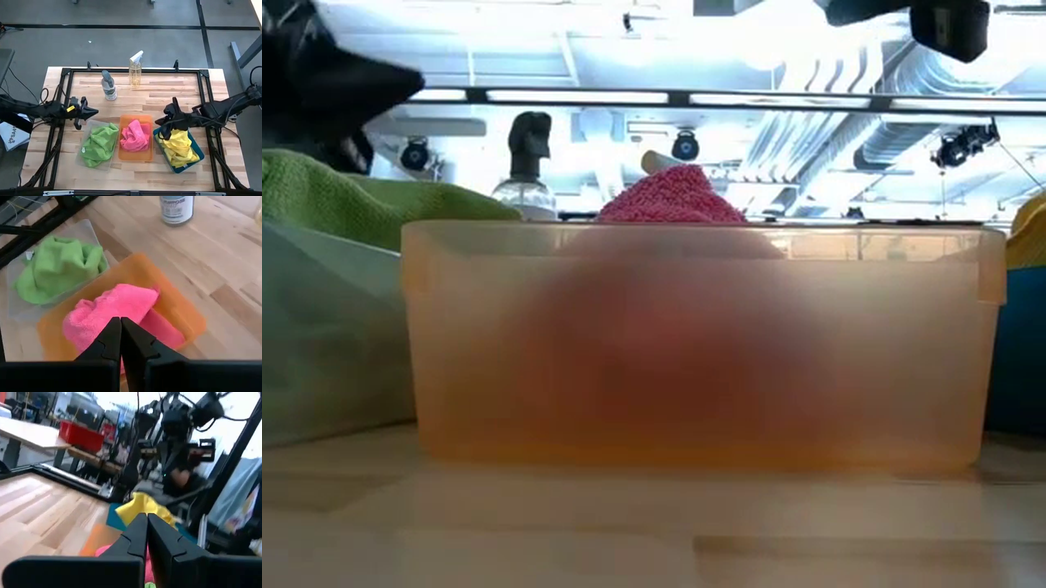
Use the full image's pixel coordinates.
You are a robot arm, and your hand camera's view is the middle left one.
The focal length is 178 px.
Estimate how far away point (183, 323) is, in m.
0.324
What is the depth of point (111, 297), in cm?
28.4
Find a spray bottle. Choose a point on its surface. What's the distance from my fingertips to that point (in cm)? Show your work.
Where the fingertips would meet: at (122, 325), depth: about 10.9 cm
Spray bottle: at (175, 208), depth: about 38.1 cm
Forward = object depth - fingertip depth = 38.1 - 10.9 = 27.2 cm
Right of the fingertips: about 14.2 cm
Down from the fingertips: about -20.5 cm
Total distance = sqrt(forward^2 + right^2 + down^2) = sqrt(27.2^2 + 14.2^2 + (-20.5)^2) = 36.9 cm
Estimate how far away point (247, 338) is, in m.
0.281
